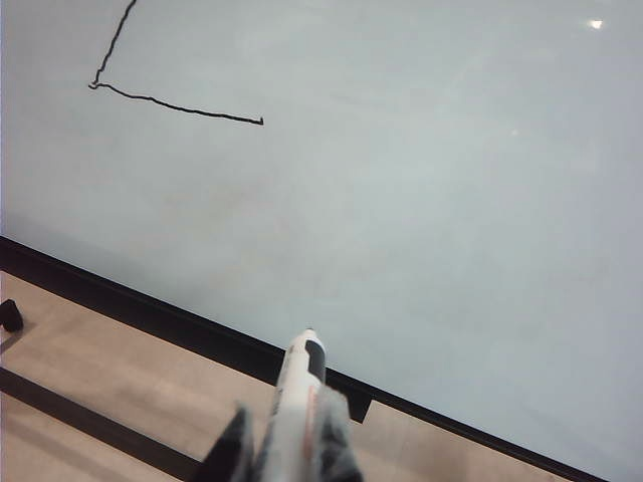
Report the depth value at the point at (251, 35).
27.1 cm

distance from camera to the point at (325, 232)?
32.8 cm

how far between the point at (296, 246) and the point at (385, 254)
7.0 cm

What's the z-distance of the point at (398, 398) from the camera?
39.4 cm

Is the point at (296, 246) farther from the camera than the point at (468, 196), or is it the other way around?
the point at (296, 246)

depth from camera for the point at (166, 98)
32.2 cm

